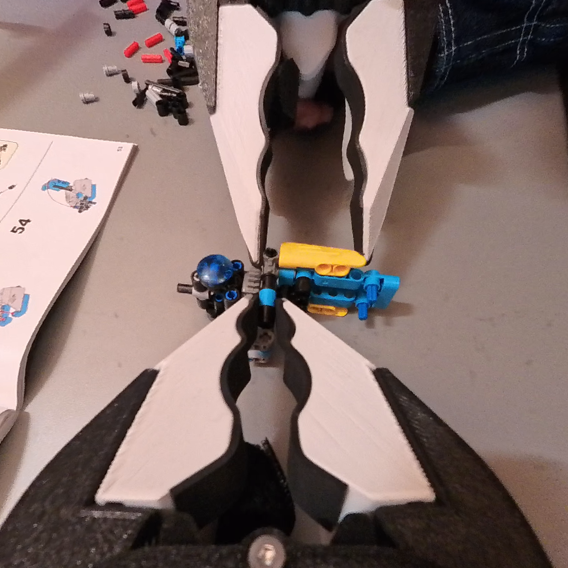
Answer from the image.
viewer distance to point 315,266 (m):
0.16
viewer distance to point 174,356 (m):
0.10
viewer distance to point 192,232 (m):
0.21
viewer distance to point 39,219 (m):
0.21
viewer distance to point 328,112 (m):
0.25
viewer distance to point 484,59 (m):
0.27
